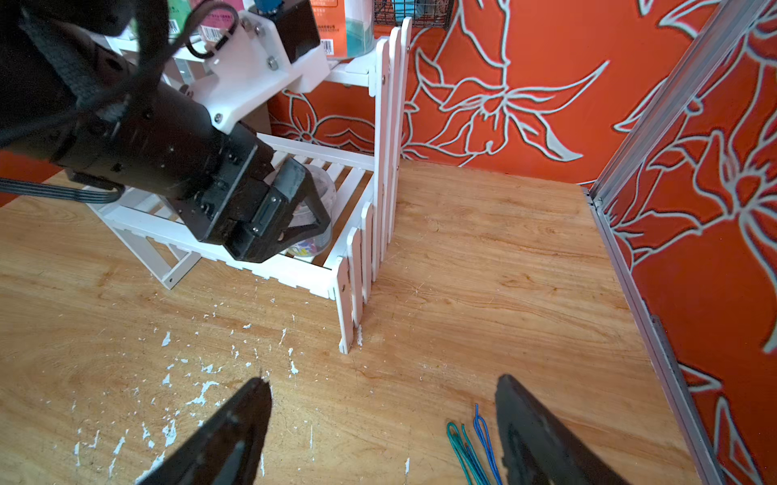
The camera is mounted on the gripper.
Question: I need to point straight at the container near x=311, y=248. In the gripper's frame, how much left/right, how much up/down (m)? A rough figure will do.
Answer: 0.07 m left; 0.04 m down

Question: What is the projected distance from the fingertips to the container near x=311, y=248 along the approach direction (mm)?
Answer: roughly 177 mm

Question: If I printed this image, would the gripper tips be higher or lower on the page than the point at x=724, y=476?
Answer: higher

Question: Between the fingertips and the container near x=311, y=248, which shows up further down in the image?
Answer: the fingertips

